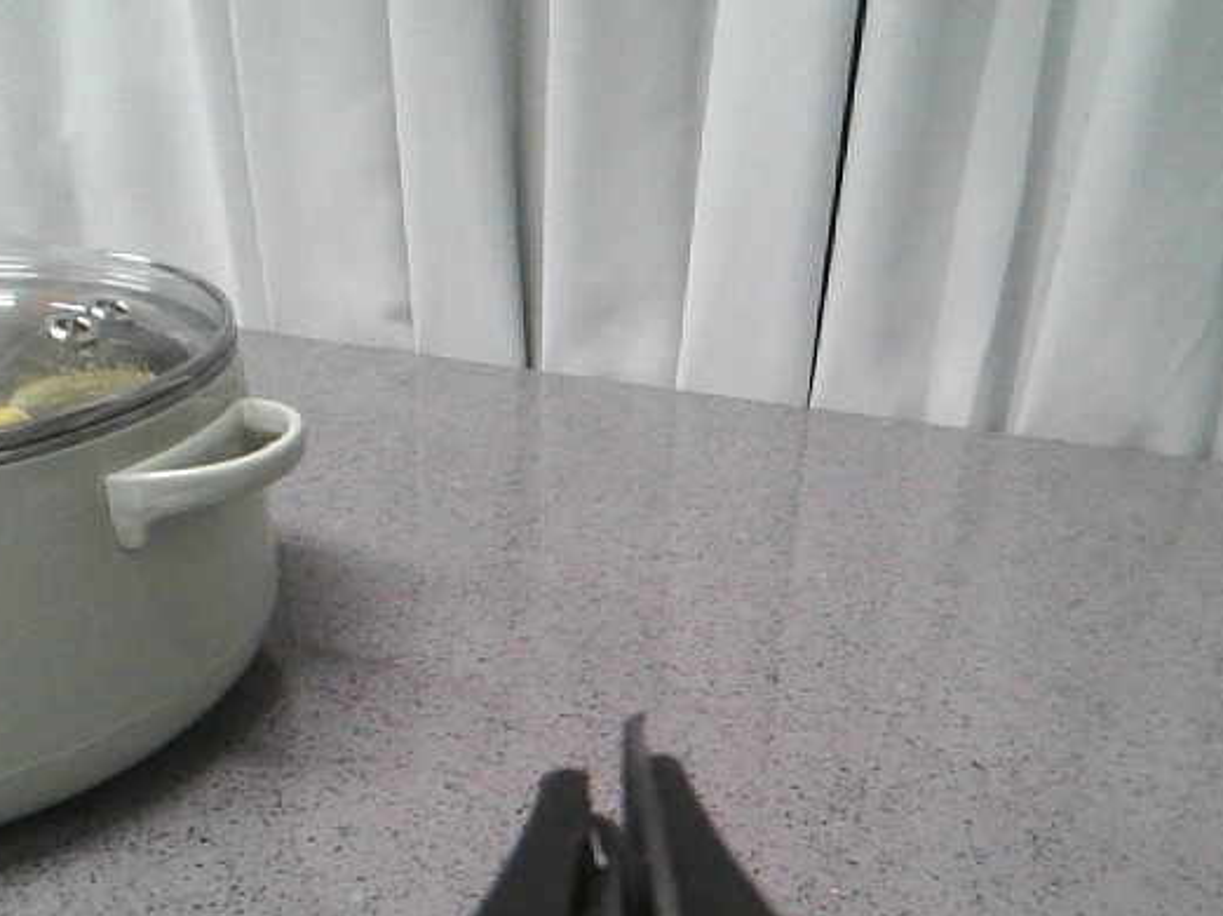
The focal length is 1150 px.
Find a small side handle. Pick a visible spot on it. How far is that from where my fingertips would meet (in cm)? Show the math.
Where the fingertips would meet: at (623, 854), depth: about 11.7 cm
Small side handle: at (205, 466), depth: about 37.1 cm
Forward = object depth - fingertip depth = 37.1 - 11.7 = 25.4 cm
Right of the fingertips: about -12.7 cm
Down from the fingertips: about -5.4 cm
Straight-line distance = sqrt(forward^2 + right^2 + down^2) = sqrt(25.4^2 + (-12.7)^2 + (-5.4)^2) = 28.9 cm
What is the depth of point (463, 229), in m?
0.782
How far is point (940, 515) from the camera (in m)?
0.625
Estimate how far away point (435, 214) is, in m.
0.782
